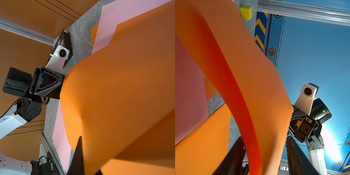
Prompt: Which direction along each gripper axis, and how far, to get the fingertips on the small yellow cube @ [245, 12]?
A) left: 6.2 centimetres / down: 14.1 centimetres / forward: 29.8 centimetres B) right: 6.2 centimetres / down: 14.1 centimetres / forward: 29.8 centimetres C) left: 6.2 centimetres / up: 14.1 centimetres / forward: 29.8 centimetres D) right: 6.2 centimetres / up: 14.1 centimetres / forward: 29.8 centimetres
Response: C

